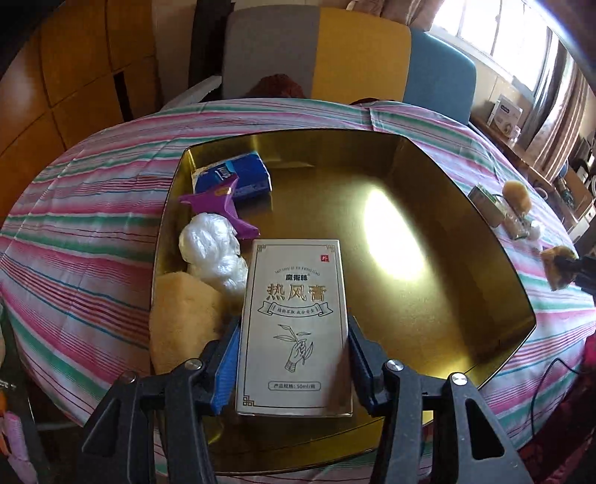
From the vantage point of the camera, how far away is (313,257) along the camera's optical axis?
0.121 meters

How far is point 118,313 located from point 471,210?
1.147 feet

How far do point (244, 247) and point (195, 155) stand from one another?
126 millimetres

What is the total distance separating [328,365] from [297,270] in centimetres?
4.9

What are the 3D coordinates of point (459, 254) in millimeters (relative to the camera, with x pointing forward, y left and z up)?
(203, -183, 6)

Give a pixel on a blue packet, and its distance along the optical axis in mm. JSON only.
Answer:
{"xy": [249, 171], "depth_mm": 204}

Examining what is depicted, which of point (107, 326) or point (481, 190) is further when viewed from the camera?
point (481, 190)

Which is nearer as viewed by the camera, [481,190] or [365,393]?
[365,393]

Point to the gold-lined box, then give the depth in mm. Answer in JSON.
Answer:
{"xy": [428, 231], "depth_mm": 226}

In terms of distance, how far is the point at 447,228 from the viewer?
21.6cm

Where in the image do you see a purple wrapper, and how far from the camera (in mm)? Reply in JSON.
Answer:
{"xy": [224, 209], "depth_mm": 173}

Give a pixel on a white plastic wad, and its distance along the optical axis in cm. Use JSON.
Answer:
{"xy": [212, 253], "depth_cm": 14.5}

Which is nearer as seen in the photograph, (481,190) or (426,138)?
(481,190)

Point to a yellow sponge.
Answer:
[183,320]

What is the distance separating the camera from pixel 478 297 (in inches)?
6.97

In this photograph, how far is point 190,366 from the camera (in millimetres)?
73

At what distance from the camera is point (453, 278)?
0.631 feet

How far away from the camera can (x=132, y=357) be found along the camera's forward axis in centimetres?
13.6

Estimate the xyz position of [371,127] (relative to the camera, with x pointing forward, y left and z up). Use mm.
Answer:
(371, -152, 257)

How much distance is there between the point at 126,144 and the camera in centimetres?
32.9

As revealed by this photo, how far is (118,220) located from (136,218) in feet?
0.097

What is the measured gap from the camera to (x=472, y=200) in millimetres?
277
